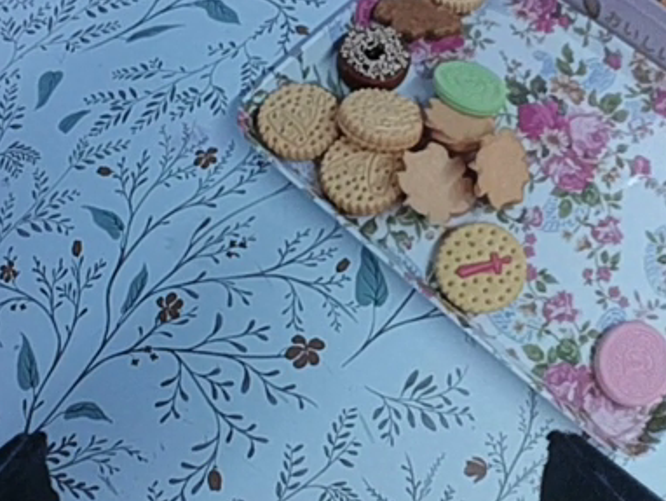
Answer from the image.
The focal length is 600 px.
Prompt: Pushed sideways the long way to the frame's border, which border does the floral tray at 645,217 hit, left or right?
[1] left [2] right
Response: [1]

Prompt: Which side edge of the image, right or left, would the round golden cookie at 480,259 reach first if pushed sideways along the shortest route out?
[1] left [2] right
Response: [2]

